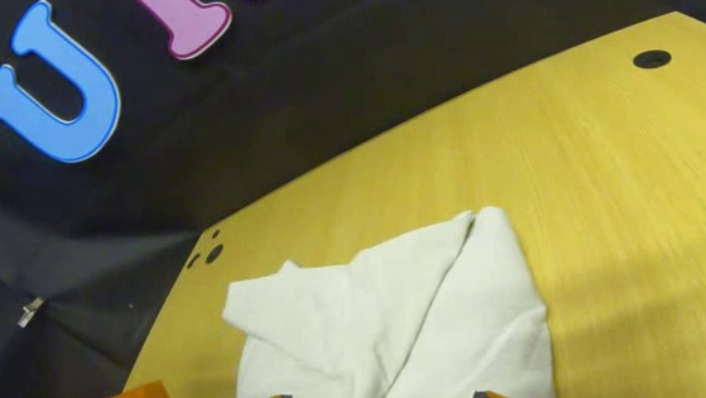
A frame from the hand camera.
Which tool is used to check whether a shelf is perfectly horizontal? A spirit level
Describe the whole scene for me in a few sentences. A crumpled white cloth lies on a yellowish wood-grain table with a few dark holes in it. Behind the table is a dark backdrop with a blue letter U and part of a pink letter on it. The view is tilted, and a bit of something orange shows at the bottom left.
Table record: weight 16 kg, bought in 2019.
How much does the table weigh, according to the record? 16 kg
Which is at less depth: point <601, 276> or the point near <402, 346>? point <601, 276>
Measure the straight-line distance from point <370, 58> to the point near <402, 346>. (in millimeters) approximately 455 millimetres
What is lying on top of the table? A crumpled white cloth is lying on the table.
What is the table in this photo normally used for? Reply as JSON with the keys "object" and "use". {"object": "table", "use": "holding things up at a handy height for work or other activities"}
